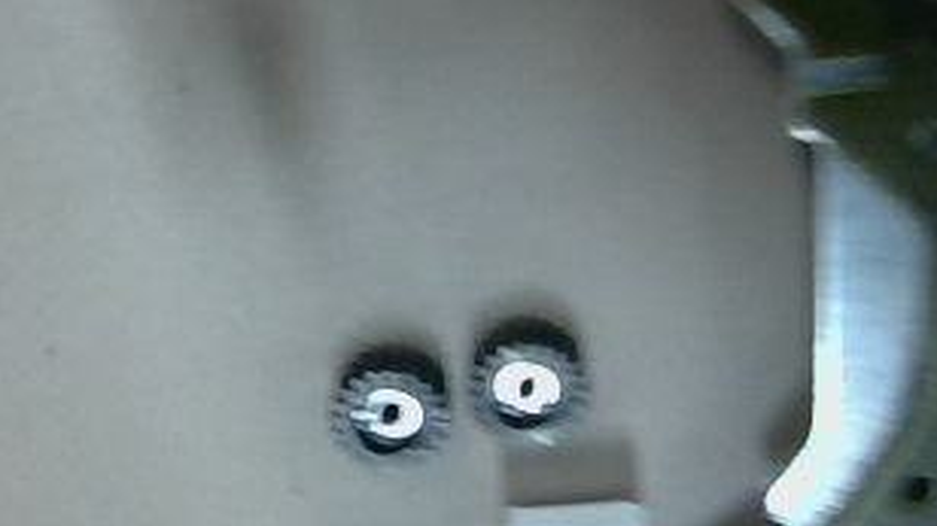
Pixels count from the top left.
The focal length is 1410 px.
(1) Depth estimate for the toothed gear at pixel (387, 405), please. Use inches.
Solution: around 10.2 inches
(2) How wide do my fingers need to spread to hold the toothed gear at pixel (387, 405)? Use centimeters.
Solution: around 2.1 centimeters
